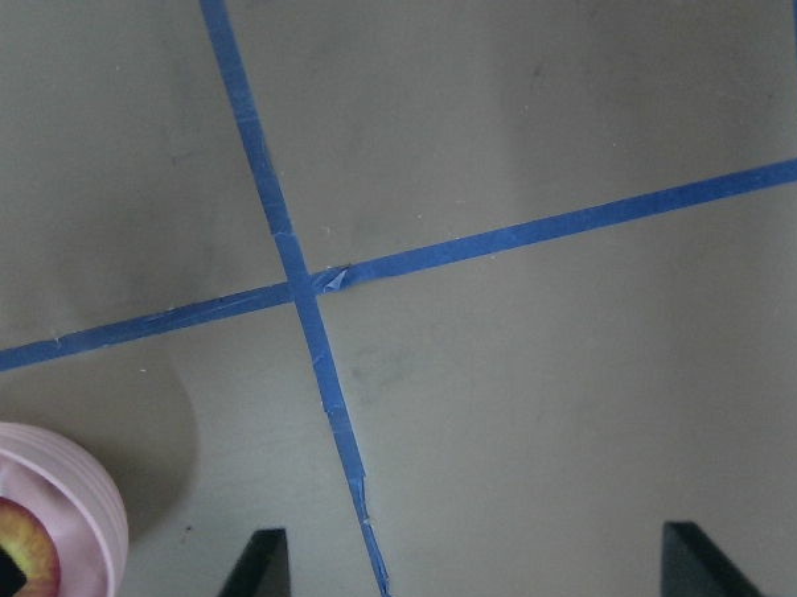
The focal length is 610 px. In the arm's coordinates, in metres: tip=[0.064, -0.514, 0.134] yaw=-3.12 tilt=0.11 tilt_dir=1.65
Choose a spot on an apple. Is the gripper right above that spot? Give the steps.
Apple: pixel (31, 571)
Going straight down, the gripper lands at: (450, 380)
Error right in the image ≈ -0.174 m
Error up in the image ≈ -0.058 m
Image right, in the arm's axes = (cos(yaw), sin(yaw)) = (cos(-3.12), sin(-3.12)) = (-1.000, -0.022)
Image up, in the arm's axes = (-sin(yaw), cos(yaw)) = (0.022, -1.000)
Move = error right * image right + error up * image up = -0.174 * (-1.000, -0.022) + (-0.058) * (0.022, -1.000) = (0.173, 0.062) m
Goal = tip + move = (0.064, -0.514) + (0.173, 0.062) = (0.237, -0.452) m
Distance to move = sqrt(0.173^2 + 0.062^2) = 0.184 m
Lined up (within 0.02 m)? 0.184 >= 0.02, so no
